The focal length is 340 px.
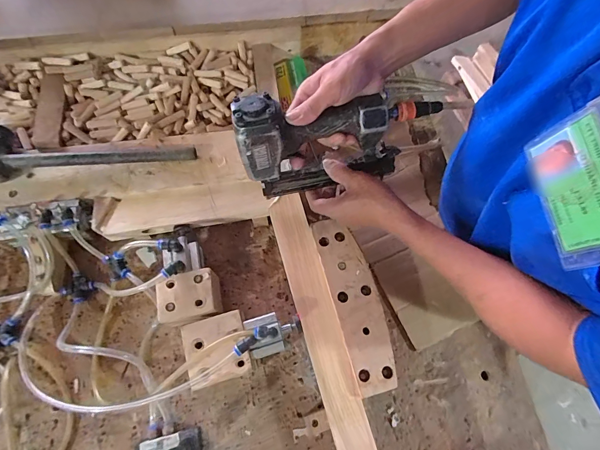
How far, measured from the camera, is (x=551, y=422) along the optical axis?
1.261 m

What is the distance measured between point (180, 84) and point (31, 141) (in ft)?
0.849

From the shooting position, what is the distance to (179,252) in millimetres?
500

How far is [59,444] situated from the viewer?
46.7cm

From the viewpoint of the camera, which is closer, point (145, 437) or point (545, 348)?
point (545, 348)

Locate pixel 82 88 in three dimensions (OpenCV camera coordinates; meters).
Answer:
(-0.385, -0.241, 0.605)

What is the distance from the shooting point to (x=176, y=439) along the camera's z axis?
0.454m

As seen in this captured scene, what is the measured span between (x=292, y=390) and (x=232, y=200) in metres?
0.301

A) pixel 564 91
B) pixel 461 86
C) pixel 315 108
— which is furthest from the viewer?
pixel 461 86

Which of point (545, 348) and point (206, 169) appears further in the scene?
point (206, 169)

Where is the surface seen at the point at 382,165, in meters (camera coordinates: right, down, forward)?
(0.126, -0.092, 0.527)

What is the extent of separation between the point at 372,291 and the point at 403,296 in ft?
0.269

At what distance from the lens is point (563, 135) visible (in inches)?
9.48

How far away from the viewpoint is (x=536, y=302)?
0.340 metres

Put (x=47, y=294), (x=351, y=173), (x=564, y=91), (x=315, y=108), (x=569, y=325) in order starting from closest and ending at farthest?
(x=564, y=91)
(x=569, y=325)
(x=315, y=108)
(x=351, y=173)
(x=47, y=294)

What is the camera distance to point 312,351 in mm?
479

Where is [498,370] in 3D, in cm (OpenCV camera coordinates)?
(29.9, 21.8, 52.4)

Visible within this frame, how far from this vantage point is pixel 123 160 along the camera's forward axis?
1.788ft

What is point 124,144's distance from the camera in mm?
577

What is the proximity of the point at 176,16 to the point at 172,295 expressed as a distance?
18.85 inches

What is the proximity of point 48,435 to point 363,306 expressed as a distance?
463 mm

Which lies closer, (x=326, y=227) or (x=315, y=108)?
(x=315, y=108)

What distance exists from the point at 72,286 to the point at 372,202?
46.7cm
